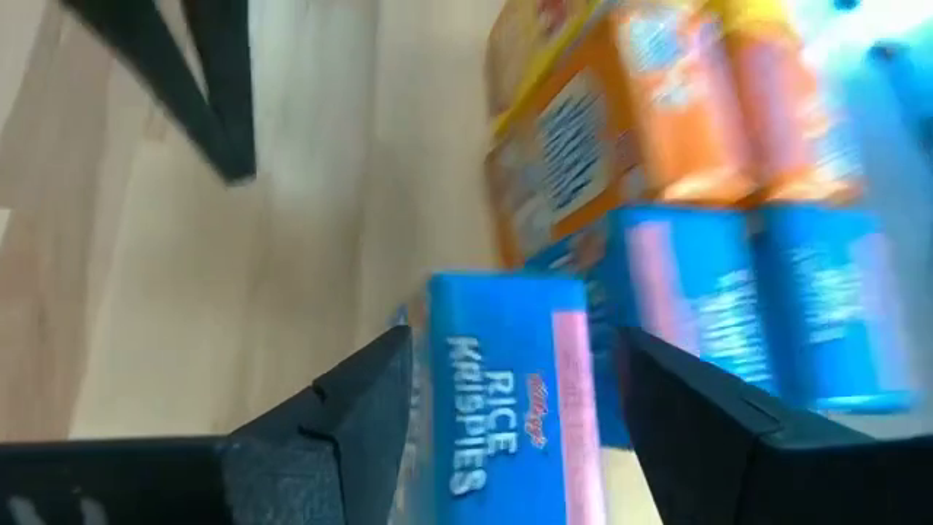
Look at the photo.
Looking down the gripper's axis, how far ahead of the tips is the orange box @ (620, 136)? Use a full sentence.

Only counting the approach direction, the orange box @ (620, 136) is forward of the fingertip plane by 7.5cm.

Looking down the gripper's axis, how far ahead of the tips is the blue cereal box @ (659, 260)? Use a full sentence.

Only counting the approach direction, the blue cereal box @ (659, 260) is forward of the fingertip plane by 3.5cm.

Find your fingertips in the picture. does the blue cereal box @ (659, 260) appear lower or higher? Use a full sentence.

In the picture, the blue cereal box @ (659, 260) appears higher than the fingertips.

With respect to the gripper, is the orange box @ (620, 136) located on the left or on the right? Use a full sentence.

Relative to my fingers, the orange box @ (620, 136) is on my right.

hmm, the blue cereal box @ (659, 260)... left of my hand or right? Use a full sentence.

From the hand's current position, the blue cereal box @ (659, 260) is to the right.

